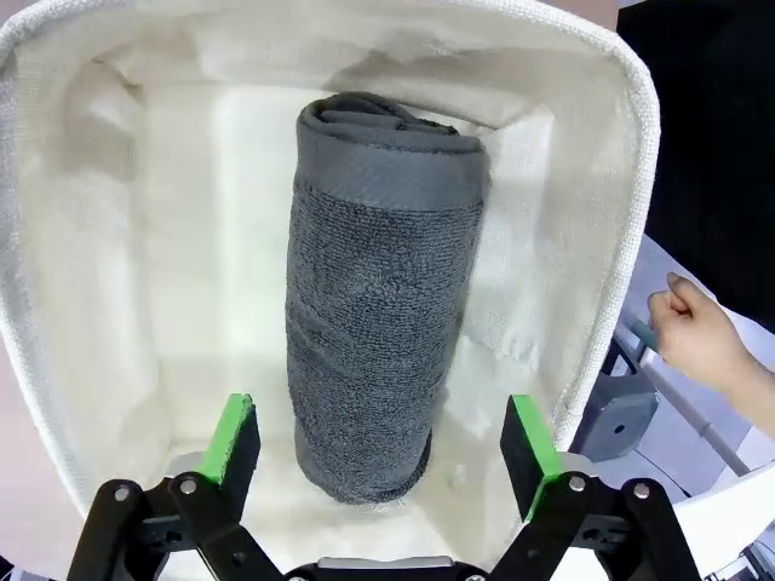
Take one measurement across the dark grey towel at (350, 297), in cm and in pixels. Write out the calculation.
Actual span: about 7.9 cm
Edge pixels: (288, 293), (460, 305)
Span in the image = sqrt((460 - 288)^2 + (305 - 293)^2) = 172 px
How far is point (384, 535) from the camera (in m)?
0.24
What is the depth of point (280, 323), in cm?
25.3
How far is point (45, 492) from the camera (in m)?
0.28
